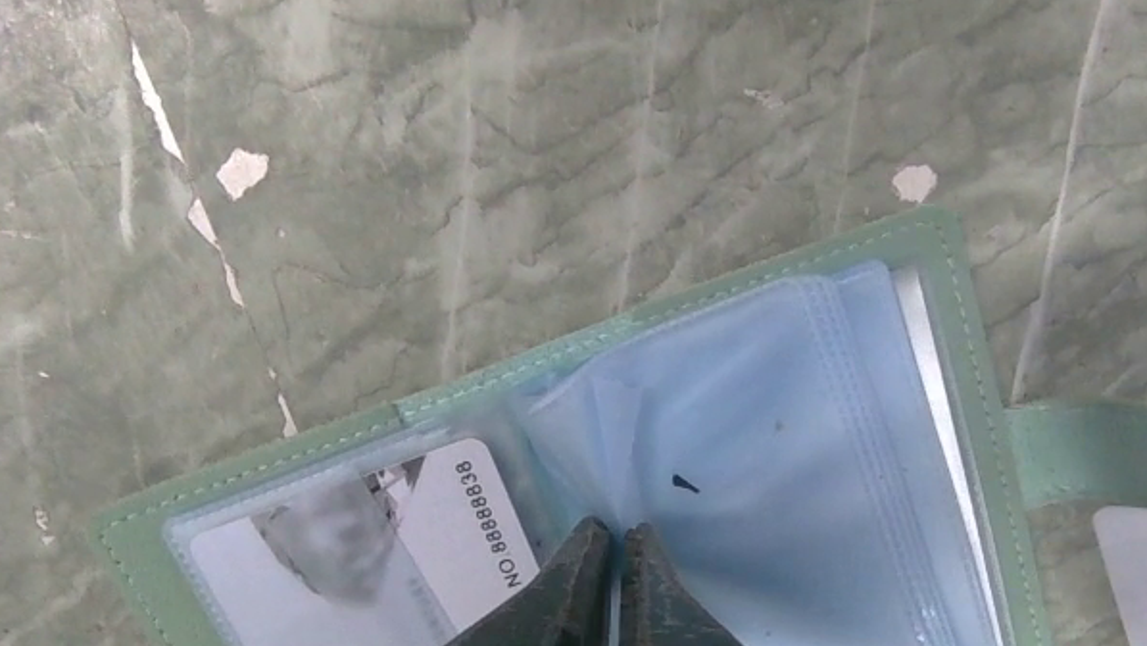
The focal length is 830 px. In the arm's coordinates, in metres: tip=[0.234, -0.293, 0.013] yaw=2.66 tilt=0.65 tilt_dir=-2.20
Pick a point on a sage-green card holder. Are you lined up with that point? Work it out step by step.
Sage-green card holder: at (771, 416)
Spot straight below the gripper: (616, 522)
Gap right in the image ~ 0.027 m
Gap up in the image ~ 0.022 m
Image right, in the arm's axes = (cos(yaw), sin(yaw)) = (cos(2.66), sin(2.66)) = (-0.886, 0.463)
Image up, in the arm's axes = (-sin(yaw), cos(yaw)) = (-0.463, -0.886)
Move = gap right * image right + gap up * image up = 0.027 * (-0.886, 0.463) + 0.022 * (-0.463, -0.886) = (-0.034, -0.007) m
Goal = tip + move = (0.234, -0.293) + (-0.034, -0.007) = (0.200, -0.300) m
Distance to move = sqrt((-0.034)**2 + (-0.007)**2) = 0.035 m
Lined up (within 0.02 m)? 0.035 >= 0.02, so no
